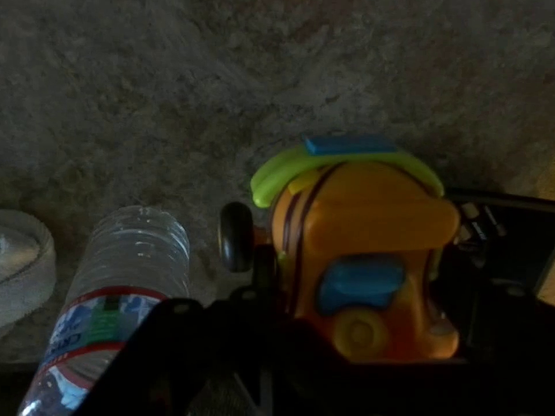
the spot at 167,28 distance to camera ... 23.6 centimetres.
the spot at 197,78 depth ... 25.0 centimetres.
deeper of the spot at 80,363 and the spot at 177,114 ... The spot at 177,114.
the spot at 4,177 z-depth ... 25.3 centimetres.
direct distance the spot at 282,42–the spot at 4,177 ... 18.3 centimetres.
